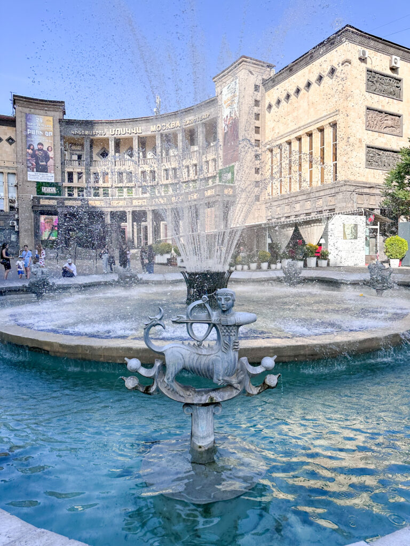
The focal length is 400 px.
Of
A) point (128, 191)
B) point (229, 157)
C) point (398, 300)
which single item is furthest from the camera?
point (128, 191)

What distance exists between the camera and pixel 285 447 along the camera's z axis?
2855mm

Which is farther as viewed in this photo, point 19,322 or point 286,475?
point 19,322

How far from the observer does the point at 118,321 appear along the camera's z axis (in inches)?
254

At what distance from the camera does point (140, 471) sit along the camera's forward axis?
2.53 metres

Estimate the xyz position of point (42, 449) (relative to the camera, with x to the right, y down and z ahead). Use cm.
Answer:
(-116, 126, 288)

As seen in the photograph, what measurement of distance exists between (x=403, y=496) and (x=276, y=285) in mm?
11124

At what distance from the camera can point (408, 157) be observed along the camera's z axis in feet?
74.3

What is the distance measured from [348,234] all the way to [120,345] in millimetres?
22989

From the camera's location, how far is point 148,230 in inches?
1783

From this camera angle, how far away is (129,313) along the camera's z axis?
7.35 metres

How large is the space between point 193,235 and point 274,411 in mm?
5134

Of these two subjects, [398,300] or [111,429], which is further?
[398,300]

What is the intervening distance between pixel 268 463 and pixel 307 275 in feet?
37.2

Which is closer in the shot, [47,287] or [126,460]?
[126,460]

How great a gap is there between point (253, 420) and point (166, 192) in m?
7.02

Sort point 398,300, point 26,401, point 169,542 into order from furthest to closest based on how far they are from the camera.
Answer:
point 398,300
point 26,401
point 169,542

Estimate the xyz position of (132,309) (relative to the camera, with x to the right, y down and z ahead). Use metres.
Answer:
(-1.43, 0.72, 7.87)

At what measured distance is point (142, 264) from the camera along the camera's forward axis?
72.3 ft

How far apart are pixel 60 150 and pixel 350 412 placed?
143ft

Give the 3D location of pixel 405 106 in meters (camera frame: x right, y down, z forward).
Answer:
(14.06, -11.63, 28.12)

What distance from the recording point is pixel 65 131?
4322 cm

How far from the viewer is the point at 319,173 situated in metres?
28.2
